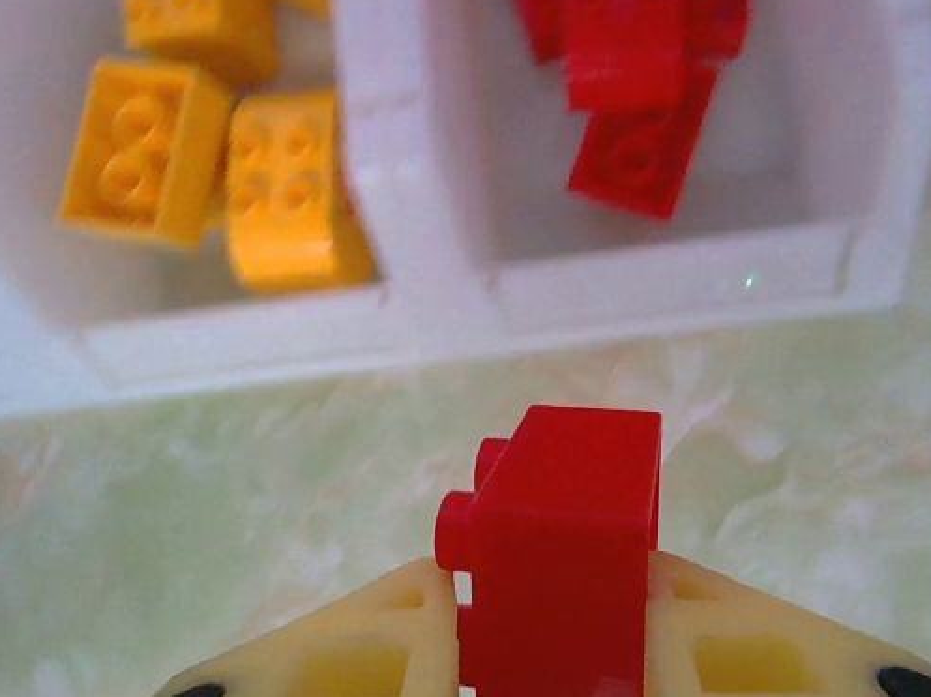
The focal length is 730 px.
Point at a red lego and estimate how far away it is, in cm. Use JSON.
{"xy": [555, 534], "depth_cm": 7.7}
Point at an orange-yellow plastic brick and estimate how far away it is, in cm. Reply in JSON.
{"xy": [147, 163], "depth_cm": 20.1}
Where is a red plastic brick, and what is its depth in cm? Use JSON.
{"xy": [634, 154], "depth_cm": 21.3}
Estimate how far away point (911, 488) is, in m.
0.213
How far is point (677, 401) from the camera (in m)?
0.226
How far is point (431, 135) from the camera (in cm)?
16.6
